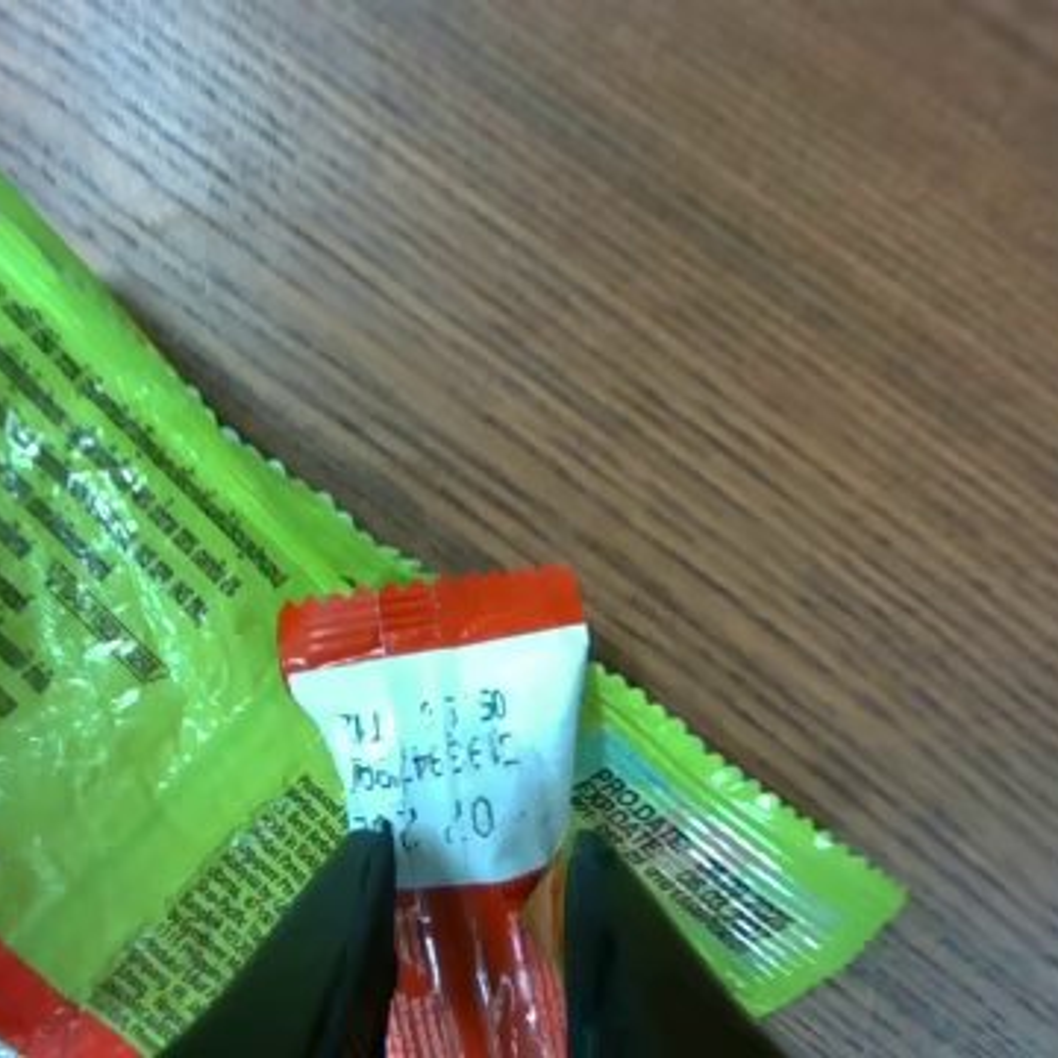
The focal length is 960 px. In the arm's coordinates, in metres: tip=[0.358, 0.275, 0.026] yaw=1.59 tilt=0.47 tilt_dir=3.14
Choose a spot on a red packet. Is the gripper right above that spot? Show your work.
Red packet: at (433, 665)
Where the gripper would land: (476, 867)
Gap right in the picture ~ -0.005 m
Gap up in the picture ~ 0.020 m
Picture right, in the arm's axes = (cos(yaw), sin(yaw)) = (cos(1.59), sin(1.59)) = (-0.019, 1.000)
Picture up, in the arm's axes = (-sin(yaw), cos(yaw)) = (-1.000, -0.019)
Move = gap right * picture right + gap up * picture up = -0.005 * (-0.019, 1.000) + 0.020 * (-1.000, -0.019) = (-0.020, -0.005) m
Target = tip + move = (0.358, 0.275) + (-0.020, -0.005) = (0.338, 0.270) m
Distance to move = sqrt((-0.020)**2 + (-0.005)**2) = 0.021 m
Lined up (within 0.02 m)? 0.021 >= 0.02, so no
